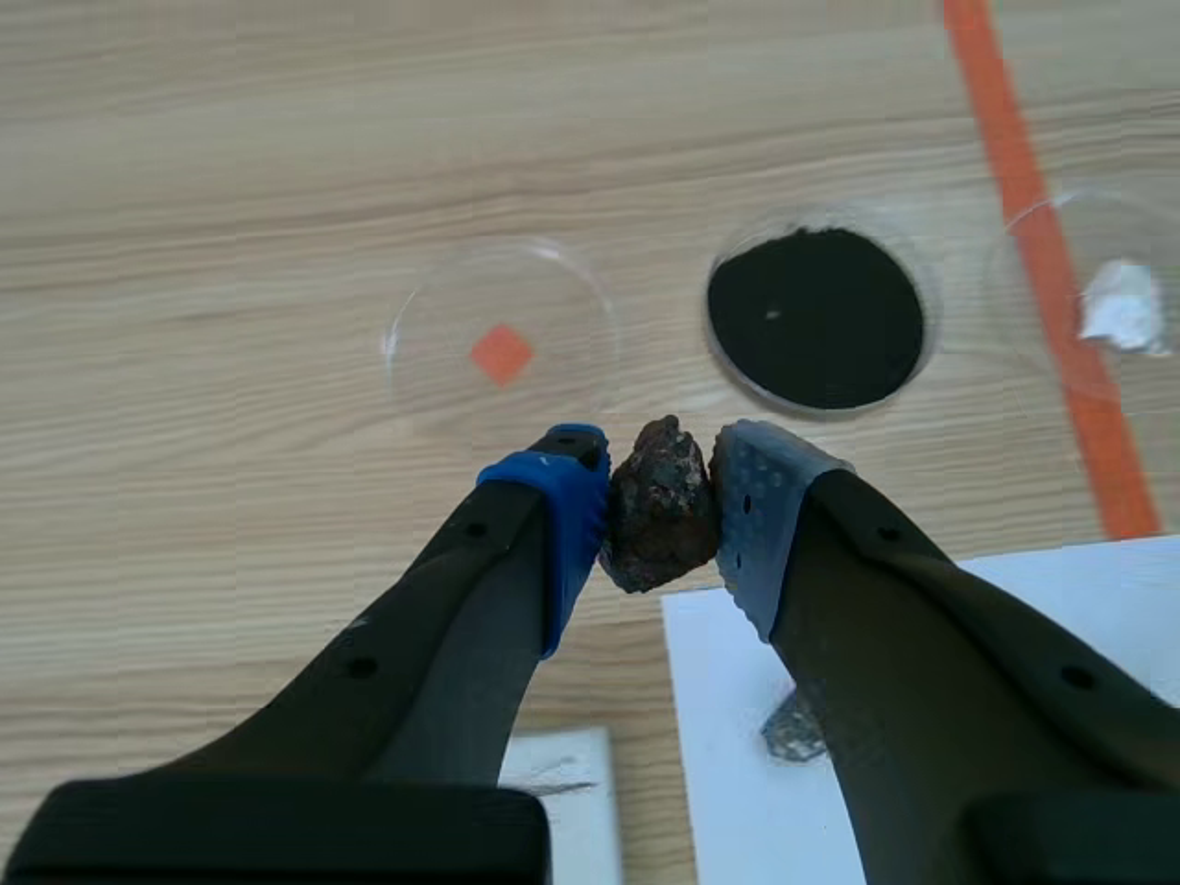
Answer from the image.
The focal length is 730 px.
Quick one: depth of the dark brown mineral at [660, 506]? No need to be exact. 13 cm.
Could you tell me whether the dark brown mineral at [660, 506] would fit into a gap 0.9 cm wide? No.
